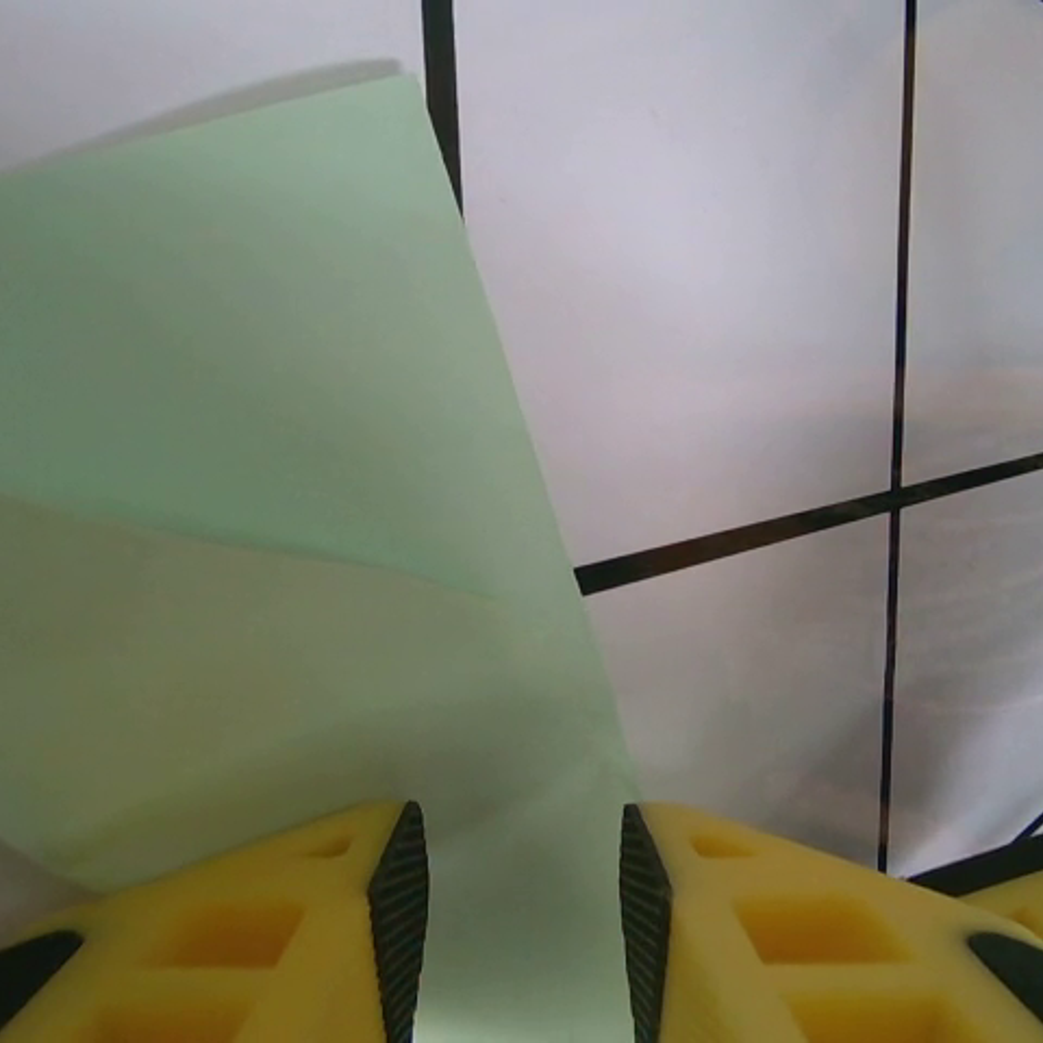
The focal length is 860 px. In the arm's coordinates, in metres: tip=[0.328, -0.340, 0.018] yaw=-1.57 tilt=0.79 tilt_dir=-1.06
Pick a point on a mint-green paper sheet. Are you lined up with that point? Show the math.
Mint-green paper sheet: at (192, 563)
Going straight down, the gripper lands at: (467, 810)
Offset right in the picture ≈ -0.031 m
Offset up in the picture ≈ 0.032 m
Picture right, in the arm's axes = (cos(yaw), sin(yaw)) = (cos(-1.57), sin(-1.57)) = (0.001, -1.000)
Picture up, in the arm's axes = (-sin(yaw), cos(yaw)) = (1.000, 0.001)
Move = offset right × picture right + offset up × picture up = -0.031 × (0.001, -1.000) + 0.032 × (1.000, 0.001) = (0.032, 0.031) m
New position = tip + move = (0.328, -0.340) + (0.032, 0.031) = (0.360, -0.309) m
Distance to move = √(0.032² + 0.031²) = 0.045 m
Lined up (within 0.02 m)? 0.045 ≥ 0.02, so no
